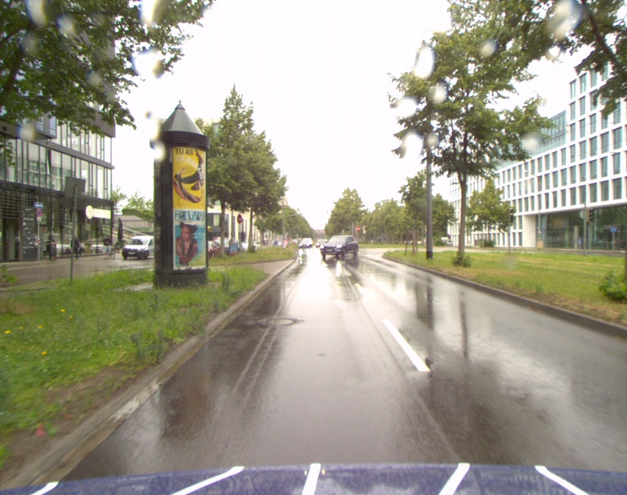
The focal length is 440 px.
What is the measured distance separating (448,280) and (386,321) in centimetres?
720

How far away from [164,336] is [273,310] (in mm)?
3322

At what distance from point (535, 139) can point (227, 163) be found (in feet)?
52.2

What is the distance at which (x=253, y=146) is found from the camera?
27.6 m

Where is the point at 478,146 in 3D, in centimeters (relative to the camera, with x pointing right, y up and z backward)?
(674, 413, -1779)

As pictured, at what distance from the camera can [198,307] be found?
9303mm

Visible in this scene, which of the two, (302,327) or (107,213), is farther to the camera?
(107,213)

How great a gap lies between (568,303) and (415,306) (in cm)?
302

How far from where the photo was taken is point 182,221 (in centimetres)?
1210

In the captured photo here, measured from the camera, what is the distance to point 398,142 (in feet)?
54.7

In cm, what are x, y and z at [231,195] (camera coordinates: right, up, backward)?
(-496, 318, -2669)

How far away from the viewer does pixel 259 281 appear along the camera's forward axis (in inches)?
572

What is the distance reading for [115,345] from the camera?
217 inches

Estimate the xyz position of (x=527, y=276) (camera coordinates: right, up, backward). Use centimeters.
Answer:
(713, -96, -1455)

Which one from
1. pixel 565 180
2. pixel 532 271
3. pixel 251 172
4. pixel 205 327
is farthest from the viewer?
pixel 565 180

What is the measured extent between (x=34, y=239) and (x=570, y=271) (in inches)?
1196

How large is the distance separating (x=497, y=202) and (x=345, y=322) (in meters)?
69.2

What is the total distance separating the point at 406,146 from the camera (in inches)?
703

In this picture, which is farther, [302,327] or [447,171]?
[447,171]

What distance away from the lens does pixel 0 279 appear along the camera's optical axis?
8.32 meters

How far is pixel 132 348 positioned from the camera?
5.77 meters

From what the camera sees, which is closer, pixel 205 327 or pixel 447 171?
pixel 205 327

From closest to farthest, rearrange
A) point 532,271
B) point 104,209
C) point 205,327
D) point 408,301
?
point 205,327
point 408,301
point 532,271
point 104,209
